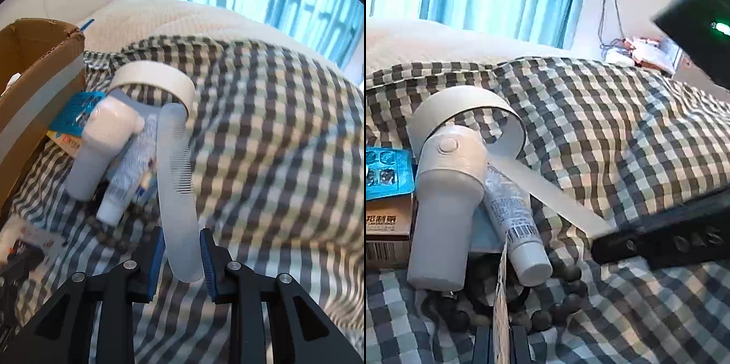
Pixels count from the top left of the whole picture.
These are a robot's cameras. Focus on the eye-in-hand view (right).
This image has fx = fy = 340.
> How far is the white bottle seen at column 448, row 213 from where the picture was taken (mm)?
Approximately 191 millimeters.
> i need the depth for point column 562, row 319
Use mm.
Approximately 203 millimeters.
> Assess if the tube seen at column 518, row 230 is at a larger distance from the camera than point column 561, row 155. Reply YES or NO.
NO.
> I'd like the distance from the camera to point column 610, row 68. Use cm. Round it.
Approximately 36 centimeters.
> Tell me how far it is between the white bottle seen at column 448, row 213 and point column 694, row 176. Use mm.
Approximately 208 millimeters.
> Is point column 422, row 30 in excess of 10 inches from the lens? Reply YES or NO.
YES.
